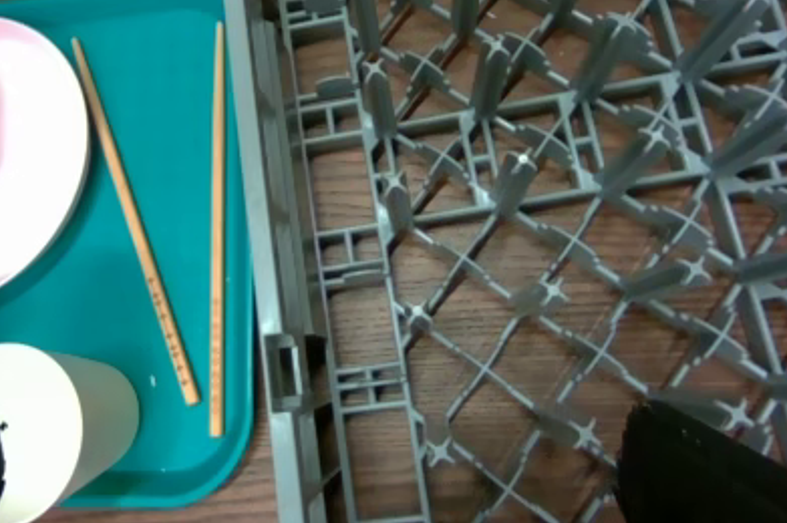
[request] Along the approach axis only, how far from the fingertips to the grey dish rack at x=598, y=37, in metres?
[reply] Around 0.220 m forward.
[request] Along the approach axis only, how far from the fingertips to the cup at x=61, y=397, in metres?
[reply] Around 0.143 m forward.
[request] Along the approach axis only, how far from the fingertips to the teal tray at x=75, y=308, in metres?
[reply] Around 0.242 m forward.
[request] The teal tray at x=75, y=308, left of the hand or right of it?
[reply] left
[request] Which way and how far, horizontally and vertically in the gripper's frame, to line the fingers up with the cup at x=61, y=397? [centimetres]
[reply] Move the gripper 10.6 cm to the left and 12.2 cm down.
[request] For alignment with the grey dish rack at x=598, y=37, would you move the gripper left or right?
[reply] Right, that's it.
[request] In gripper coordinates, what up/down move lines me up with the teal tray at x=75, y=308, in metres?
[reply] Go 0.145 m down.
